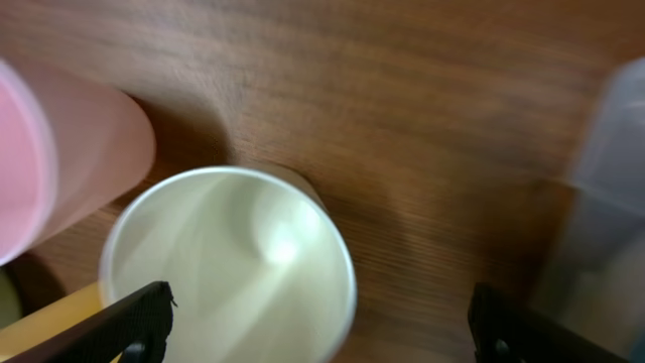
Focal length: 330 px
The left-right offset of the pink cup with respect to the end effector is 0.081 meters left.
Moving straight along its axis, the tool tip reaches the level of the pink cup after 0.032 meters.
